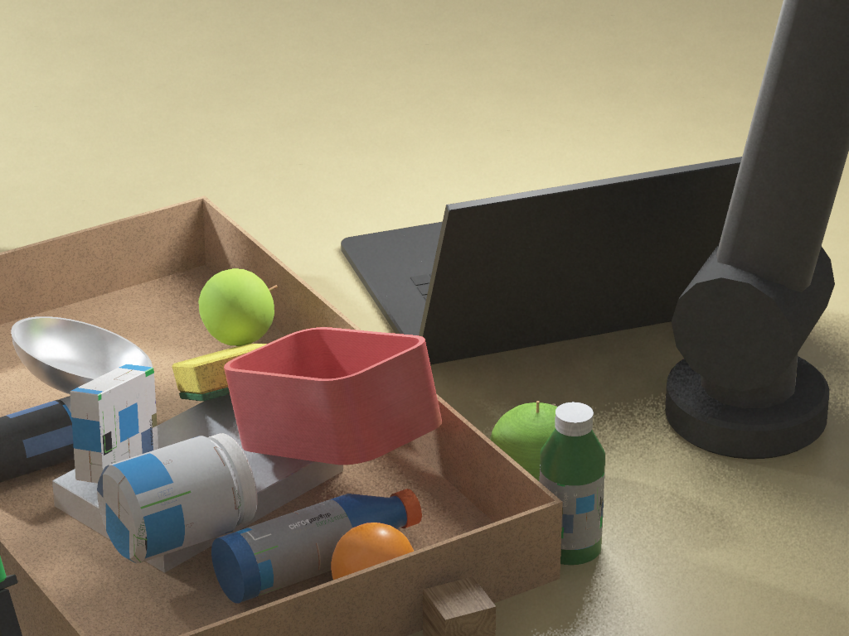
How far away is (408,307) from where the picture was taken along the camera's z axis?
2601 mm

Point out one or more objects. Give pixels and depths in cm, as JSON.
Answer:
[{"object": "jar", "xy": [177, 496], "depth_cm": 218.7}, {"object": "bowl", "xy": [71, 351], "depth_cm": 244.7}]

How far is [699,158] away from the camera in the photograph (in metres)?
2.885

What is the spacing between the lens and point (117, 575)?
88.72 inches

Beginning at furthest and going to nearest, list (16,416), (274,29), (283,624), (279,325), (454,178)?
(274,29) → (454,178) → (279,325) → (16,416) → (283,624)

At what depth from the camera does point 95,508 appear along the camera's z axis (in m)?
2.292

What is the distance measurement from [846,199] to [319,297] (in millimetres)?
615

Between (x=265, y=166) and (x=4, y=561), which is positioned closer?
(x=4, y=561)

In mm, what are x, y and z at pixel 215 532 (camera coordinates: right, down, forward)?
(-165, 169, 2219)

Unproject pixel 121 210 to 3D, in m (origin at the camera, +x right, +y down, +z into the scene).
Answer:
(-0.300, -0.106, 2.786)

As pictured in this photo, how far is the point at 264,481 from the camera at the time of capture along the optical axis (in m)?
2.321

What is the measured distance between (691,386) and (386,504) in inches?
12.96

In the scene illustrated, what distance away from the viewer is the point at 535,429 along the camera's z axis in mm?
2317

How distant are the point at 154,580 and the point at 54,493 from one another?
13.7cm

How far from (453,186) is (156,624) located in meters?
0.773

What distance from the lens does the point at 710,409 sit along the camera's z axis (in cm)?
240.9

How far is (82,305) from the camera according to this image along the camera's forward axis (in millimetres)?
2621
